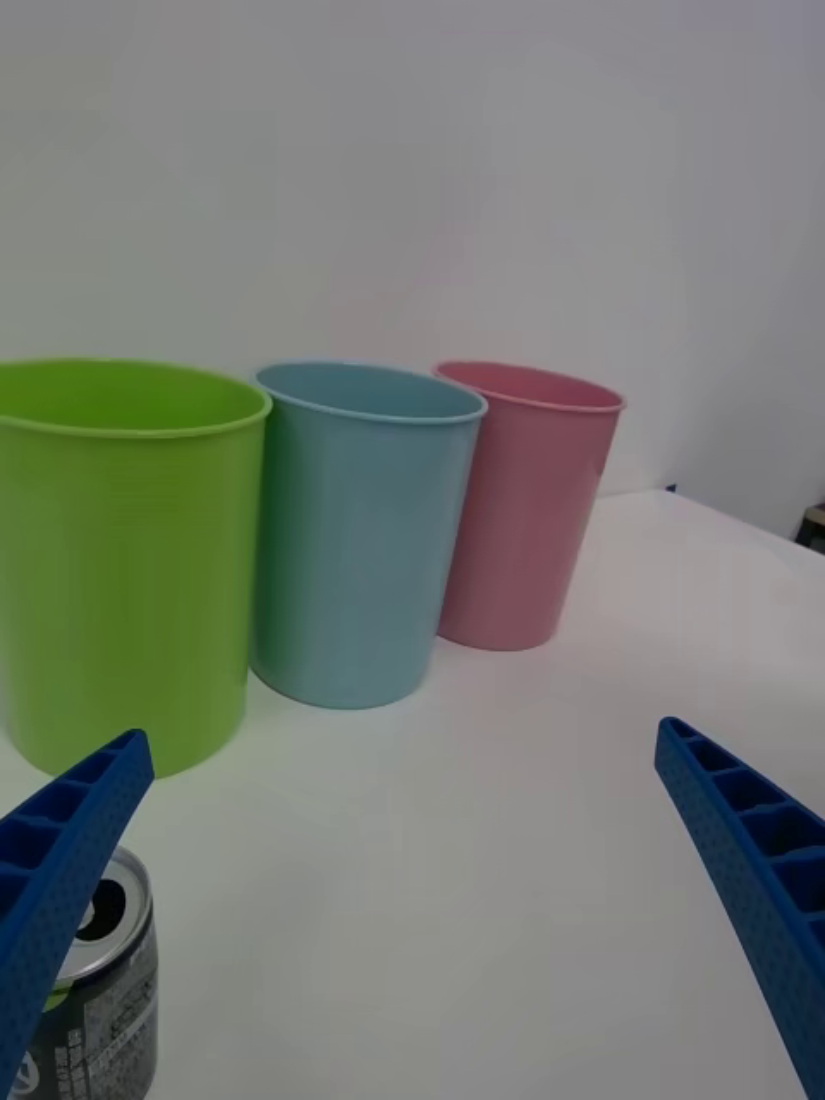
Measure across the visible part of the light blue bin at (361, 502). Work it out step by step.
Real size ≈ 26.3 cm
Opposite edges: (366, 707), (371, 367)
Apparent size = √((371 − 366)² + (707 − 367)²) = 340 px
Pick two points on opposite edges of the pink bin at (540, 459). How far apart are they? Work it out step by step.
Real size ≈ 26.1 cm
Opposite edges: (530, 368), (530, 647)
Apparent size = 647 − 368 = 279 px
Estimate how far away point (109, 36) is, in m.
0.44
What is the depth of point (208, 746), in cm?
42.5
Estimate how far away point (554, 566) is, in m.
0.57
